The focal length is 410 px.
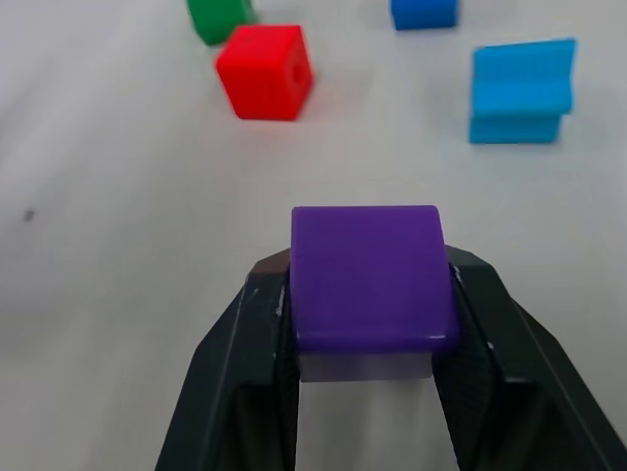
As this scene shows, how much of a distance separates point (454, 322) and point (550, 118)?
0.348ft

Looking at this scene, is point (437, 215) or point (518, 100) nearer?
point (437, 215)

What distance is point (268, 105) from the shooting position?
178 mm

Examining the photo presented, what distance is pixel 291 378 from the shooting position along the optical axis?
0.219ft

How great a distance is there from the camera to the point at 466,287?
6.8cm

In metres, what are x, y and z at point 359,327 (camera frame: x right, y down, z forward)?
(0.008, 0.015, 0.068)

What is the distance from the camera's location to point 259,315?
6.4cm

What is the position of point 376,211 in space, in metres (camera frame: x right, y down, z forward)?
(0.012, -0.005, 0.080)

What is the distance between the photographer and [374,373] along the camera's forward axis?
79 mm

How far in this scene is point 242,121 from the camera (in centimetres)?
19.0

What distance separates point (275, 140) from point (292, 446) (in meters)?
0.136

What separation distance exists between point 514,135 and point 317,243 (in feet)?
0.353

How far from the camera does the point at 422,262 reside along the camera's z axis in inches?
2.90

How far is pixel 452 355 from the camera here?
0.070 meters

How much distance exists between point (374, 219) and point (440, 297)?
0.063ft

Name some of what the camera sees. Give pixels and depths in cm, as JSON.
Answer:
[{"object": "purple block", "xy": [367, 275], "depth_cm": 7.3}]

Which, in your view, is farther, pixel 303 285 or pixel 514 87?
pixel 514 87

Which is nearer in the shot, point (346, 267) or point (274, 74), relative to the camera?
point (346, 267)
